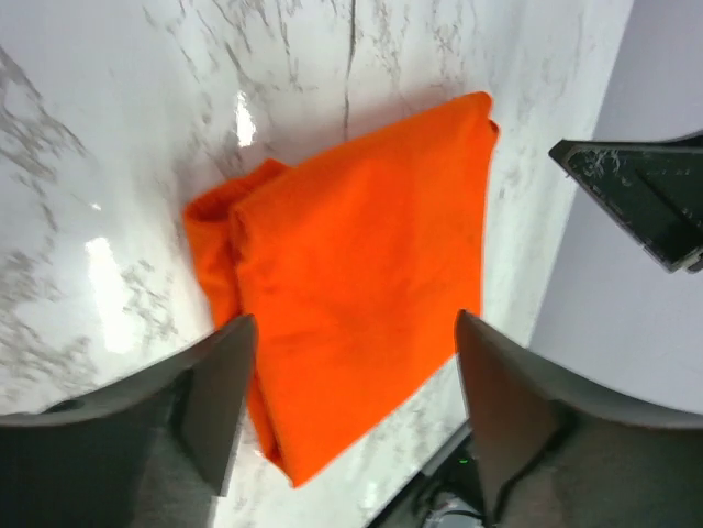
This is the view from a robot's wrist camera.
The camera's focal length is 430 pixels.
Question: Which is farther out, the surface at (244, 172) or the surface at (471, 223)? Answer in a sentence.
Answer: Of the surface at (244, 172) and the surface at (471, 223), the one farther from the camera is the surface at (471, 223).

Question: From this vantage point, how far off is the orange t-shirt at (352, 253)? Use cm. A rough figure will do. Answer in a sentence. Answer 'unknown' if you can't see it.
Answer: From the look of it, the orange t-shirt at (352, 253) is 23 centimetres from the camera.

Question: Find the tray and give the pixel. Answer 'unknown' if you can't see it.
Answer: unknown

